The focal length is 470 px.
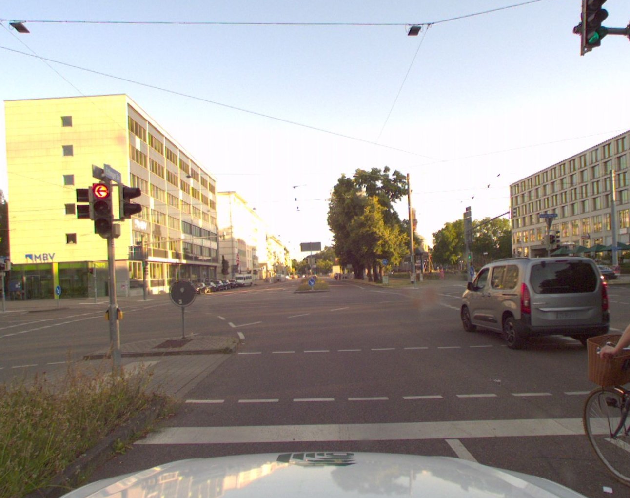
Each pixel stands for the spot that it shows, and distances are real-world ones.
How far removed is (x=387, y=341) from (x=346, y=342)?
954mm

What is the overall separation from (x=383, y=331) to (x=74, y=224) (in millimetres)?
50192

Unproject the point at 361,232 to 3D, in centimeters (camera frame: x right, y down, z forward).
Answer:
(585, -194, 5971)

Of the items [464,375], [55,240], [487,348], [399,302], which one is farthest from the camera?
[55,240]

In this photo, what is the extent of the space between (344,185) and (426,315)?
176ft

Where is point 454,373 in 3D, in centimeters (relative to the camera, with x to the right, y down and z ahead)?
(217, 192, 728)

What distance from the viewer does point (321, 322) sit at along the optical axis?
1519cm

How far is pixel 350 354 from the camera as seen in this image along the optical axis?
30.1ft

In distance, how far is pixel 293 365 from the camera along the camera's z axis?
8255 mm

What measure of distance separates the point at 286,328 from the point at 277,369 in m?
5.89

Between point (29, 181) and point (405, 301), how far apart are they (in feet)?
162

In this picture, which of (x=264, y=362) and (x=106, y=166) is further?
(x=264, y=362)

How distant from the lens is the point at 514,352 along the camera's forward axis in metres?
9.00

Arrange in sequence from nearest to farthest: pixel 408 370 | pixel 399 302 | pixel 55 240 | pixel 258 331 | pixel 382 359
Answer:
pixel 408 370, pixel 382 359, pixel 258 331, pixel 399 302, pixel 55 240

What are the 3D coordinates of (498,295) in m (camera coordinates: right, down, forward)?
(3.94, 1.01, 10.16)

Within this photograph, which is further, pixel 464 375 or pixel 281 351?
pixel 281 351

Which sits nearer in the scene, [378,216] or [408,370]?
[408,370]

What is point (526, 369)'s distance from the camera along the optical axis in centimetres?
742

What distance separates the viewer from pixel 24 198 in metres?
53.6

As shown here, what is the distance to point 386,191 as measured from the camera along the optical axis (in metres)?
69.4

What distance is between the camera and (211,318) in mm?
18136

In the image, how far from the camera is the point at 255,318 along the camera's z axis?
684 inches

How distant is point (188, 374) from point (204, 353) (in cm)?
235
